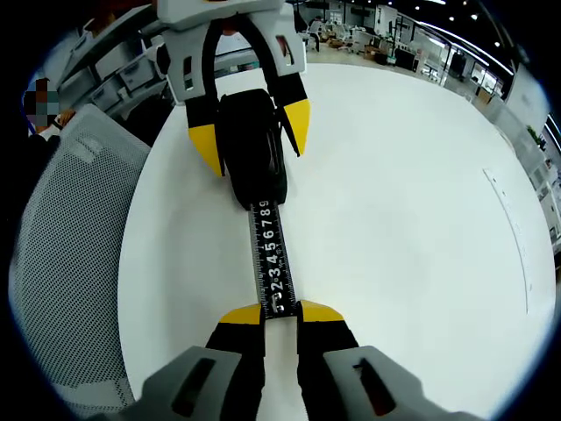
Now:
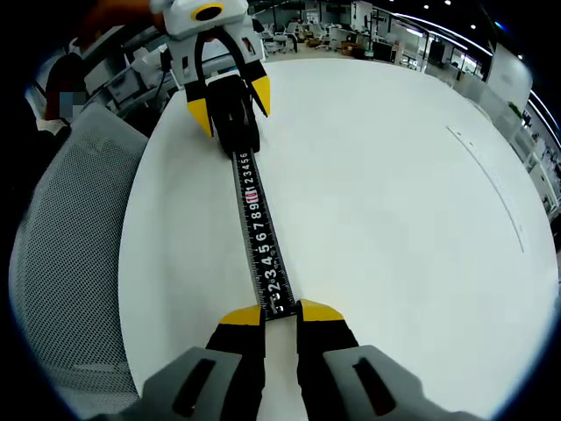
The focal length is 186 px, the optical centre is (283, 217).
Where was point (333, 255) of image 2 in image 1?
hidden
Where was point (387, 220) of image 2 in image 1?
[419, 310]
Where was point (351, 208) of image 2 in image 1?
[387, 297]
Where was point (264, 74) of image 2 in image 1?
[303, 97]
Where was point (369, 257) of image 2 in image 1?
[393, 351]
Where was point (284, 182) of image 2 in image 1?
[316, 258]
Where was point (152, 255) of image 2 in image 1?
[154, 318]
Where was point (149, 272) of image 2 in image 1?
[153, 336]
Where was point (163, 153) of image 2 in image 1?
[164, 177]
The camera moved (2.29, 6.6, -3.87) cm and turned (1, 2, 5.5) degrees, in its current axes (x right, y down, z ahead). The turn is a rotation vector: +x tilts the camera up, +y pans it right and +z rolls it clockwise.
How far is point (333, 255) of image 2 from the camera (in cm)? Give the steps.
Match in image 1: hidden, so can't triangulate
Depth ≈ 14.2 cm
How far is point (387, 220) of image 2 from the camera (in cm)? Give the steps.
Match in image 1: (419, 310)
Lens distortion: too large to triangulate
Depth ≈ 15.2 cm
